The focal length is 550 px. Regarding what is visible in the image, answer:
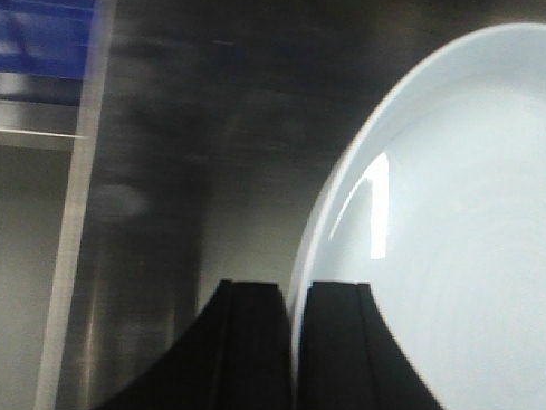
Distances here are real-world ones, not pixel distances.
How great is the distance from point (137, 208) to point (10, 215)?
34.20 inches

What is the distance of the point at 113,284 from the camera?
238 millimetres

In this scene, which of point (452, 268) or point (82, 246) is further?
point (82, 246)

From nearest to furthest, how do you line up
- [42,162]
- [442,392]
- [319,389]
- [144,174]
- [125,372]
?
[319,389] → [442,392] → [125,372] → [144,174] → [42,162]

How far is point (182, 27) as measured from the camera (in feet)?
0.894

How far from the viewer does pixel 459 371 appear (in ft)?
0.531

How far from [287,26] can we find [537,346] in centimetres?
19.2

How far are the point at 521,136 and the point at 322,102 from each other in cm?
12.4

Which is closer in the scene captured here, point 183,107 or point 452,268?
point 452,268

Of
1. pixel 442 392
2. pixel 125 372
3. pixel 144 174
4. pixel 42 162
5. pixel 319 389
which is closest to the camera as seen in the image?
pixel 319 389

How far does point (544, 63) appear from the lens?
166 millimetres

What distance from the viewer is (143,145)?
0.836ft

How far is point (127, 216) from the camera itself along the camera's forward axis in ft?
0.808

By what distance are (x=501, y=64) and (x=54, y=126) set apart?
1.912ft

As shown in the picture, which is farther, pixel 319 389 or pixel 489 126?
pixel 489 126

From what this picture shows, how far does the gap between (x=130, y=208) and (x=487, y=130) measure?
153 mm

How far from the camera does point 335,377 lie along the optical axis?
8.6 cm

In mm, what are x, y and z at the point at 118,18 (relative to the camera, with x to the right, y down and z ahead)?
(-74, -89, 266)

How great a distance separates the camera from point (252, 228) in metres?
0.258

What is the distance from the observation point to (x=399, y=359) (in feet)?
0.299

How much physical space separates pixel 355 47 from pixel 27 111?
48.3 centimetres

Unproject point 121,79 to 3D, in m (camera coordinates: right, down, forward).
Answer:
(-0.071, -0.058, 0.260)

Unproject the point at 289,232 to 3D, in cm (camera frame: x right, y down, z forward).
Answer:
(0.8, 1.3, 26.1)
